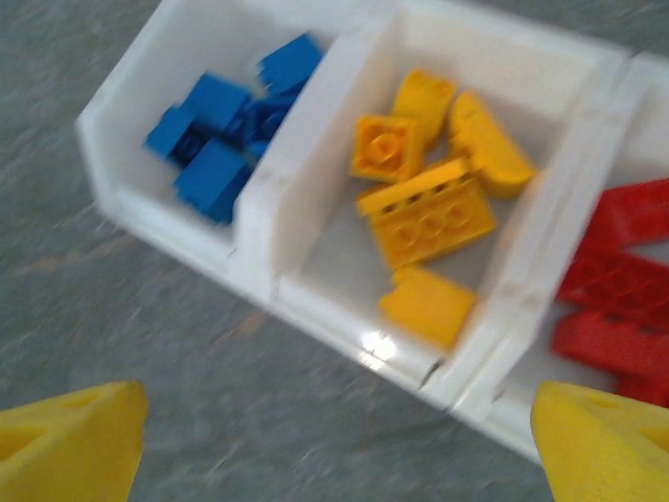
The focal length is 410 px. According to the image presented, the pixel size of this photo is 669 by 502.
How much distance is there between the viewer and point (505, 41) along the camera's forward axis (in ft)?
0.65

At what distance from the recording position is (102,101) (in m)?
0.23

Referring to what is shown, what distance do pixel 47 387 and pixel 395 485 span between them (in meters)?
0.23

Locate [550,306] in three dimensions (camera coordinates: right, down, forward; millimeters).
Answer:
(120, 34, 229)

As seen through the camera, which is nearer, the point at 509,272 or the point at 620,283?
the point at 509,272

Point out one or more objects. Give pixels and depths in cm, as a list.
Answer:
- tray [274,199]: 19.0 cm

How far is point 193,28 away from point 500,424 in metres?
0.28

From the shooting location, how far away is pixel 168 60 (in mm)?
246

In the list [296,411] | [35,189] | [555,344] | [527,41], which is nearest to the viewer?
[527,41]

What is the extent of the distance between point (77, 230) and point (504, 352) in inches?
11.65

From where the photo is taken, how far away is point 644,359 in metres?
0.19

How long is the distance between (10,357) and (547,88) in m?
0.38

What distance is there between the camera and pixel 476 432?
0.731 feet

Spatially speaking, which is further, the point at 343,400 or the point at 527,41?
the point at 343,400

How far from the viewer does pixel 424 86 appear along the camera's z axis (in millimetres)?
244

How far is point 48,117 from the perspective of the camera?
0.33 m

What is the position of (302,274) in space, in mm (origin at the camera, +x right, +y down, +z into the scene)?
(-23, 17, 257)

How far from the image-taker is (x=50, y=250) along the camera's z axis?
0.30 meters
